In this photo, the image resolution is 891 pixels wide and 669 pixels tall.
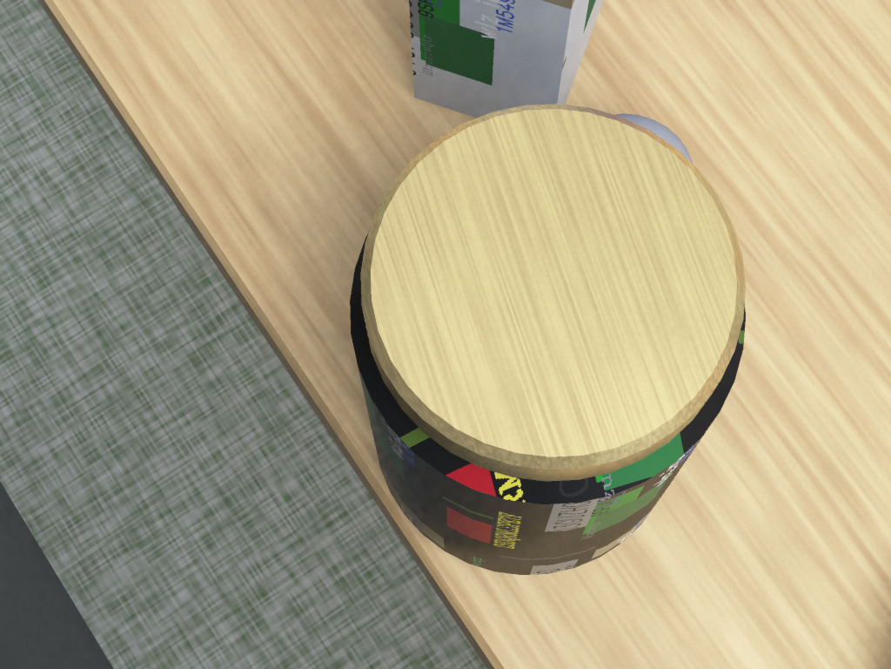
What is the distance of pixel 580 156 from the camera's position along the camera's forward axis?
12.11 inches

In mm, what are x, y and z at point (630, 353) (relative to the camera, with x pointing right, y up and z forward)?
(35, -4, 296)

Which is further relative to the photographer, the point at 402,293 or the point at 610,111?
the point at 610,111

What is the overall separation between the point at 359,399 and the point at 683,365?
0.483 feet

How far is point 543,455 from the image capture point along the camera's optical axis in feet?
0.95

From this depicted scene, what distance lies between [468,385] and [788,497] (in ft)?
0.51

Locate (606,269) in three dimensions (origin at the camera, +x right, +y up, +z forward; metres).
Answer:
(0.031, 0.012, 0.301)

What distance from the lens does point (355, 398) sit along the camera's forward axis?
0.42 m

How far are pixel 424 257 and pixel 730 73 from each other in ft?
0.60

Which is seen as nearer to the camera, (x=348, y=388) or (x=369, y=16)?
(x=348, y=388)

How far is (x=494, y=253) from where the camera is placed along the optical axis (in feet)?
0.99

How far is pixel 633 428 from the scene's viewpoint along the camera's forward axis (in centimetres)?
29.2

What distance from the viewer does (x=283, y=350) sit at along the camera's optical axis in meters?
0.43

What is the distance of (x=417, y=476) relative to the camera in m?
0.33

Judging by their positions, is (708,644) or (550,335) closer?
(550,335)

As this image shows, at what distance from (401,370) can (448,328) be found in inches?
0.48

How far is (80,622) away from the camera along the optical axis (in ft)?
3.80
